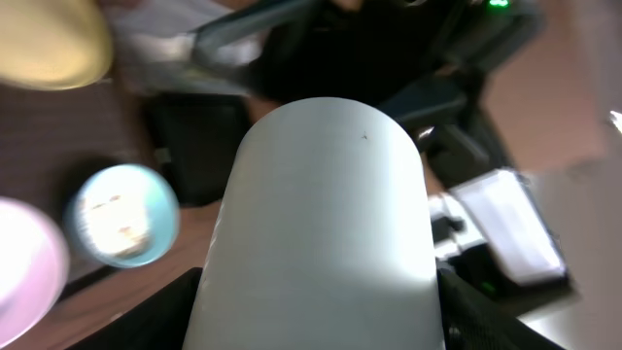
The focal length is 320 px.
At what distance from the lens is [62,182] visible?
350mm

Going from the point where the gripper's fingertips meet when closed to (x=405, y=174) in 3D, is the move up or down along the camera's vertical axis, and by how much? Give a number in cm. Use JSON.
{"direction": "up", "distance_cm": 3.4}

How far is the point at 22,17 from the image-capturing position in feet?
1.169

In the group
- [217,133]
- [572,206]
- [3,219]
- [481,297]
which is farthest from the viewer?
[572,206]

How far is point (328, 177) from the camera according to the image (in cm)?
8.1

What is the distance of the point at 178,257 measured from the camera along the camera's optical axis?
46.8 cm

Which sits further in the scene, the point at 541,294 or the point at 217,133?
the point at 217,133

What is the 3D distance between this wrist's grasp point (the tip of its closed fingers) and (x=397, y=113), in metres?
0.100

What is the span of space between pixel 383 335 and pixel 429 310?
0.059 ft

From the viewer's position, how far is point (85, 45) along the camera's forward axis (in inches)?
16.17

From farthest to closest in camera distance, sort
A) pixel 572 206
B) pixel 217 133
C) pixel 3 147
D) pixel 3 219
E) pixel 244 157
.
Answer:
pixel 572 206
pixel 217 133
pixel 3 147
pixel 3 219
pixel 244 157

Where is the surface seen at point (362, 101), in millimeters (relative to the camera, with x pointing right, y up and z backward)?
(28, 42, -181)

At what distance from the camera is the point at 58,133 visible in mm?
360

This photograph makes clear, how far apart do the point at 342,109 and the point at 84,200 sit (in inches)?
14.47

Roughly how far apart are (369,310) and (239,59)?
133 mm

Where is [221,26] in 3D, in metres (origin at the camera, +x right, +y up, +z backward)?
(-0.038, 0.061, -0.129)

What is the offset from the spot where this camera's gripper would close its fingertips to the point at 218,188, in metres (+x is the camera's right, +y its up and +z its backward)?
(-0.170, 0.011, -0.474)

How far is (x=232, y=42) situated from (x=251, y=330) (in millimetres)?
121

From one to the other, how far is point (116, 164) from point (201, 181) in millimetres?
140

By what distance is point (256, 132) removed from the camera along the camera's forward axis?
10.4 centimetres

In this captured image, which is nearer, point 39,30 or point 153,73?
point 39,30

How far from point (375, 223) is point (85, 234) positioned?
1.279 feet

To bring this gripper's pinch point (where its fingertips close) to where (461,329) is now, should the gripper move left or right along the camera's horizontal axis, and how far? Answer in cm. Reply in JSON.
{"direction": "right", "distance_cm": 3.6}

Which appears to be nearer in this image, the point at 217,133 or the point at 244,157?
the point at 244,157

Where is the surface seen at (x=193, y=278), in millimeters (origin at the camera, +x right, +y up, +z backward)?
(-32, -28, -85)

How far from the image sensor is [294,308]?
6.2cm

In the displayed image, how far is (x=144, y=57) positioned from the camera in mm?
497
